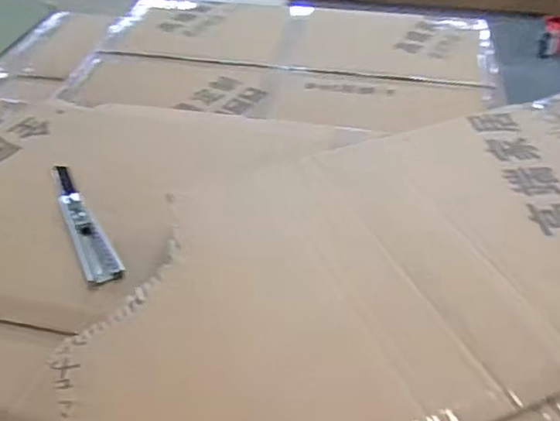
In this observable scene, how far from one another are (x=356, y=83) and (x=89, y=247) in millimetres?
690

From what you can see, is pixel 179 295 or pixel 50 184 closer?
pixel 179 295

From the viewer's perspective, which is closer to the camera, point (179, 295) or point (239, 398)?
point (239, 398)

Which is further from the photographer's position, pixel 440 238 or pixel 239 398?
pixel 440 238

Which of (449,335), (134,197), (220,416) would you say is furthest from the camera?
(134,197)

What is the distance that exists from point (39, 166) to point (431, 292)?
1.622ft

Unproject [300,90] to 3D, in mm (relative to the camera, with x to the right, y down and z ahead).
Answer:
(38, -224, 1121)

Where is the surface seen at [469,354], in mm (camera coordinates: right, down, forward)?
(136, 103, 429)

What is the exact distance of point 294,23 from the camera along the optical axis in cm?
131.8

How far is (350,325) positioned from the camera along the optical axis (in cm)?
45.0

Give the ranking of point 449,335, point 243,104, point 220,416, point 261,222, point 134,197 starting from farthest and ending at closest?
point 243,104
point 134,197
point 261,222
point 449,335
point 220,416

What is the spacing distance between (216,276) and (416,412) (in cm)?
19.1

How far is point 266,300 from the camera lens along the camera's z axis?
0.473 metres

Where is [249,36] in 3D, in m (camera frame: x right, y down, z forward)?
(-0.065, -0.371, 1.280)

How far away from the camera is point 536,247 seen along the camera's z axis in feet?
1.672

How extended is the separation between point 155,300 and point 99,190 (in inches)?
9.96

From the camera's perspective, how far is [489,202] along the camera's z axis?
1.845 ft

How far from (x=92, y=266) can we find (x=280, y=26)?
88.0 cm

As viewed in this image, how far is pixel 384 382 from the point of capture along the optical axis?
40.9cm

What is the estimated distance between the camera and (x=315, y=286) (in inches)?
18.96

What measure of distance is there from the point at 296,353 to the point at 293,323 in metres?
0.028

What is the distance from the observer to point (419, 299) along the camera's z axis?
0.468 meters

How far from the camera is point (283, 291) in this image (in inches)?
18.90
